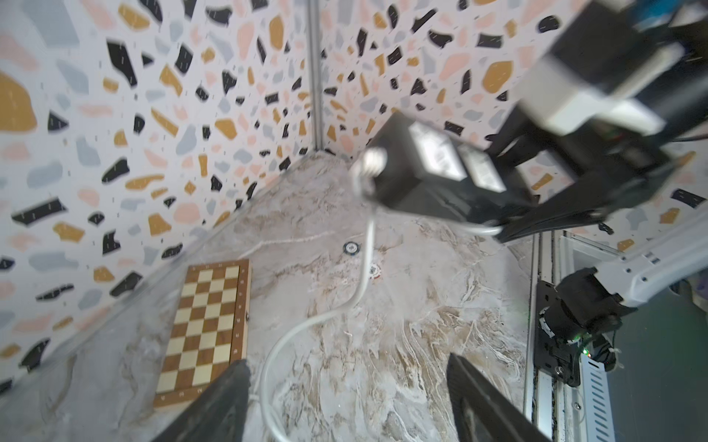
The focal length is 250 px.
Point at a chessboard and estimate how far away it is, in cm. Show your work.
Pixel: (207, 343)
Opposite edges: (173, 326), (246, 344)
Size in the image = sqrt((246 - 173)^2 + (344 - 326)^2) = 75 px
Physical size ≈ 13.7 cm
Distance = focal length * physical size / size in the image = 250 * 13.7 / 75 = 45.7 cm
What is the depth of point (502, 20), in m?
0.52
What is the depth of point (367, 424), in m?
0.39
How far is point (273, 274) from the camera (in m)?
0.55
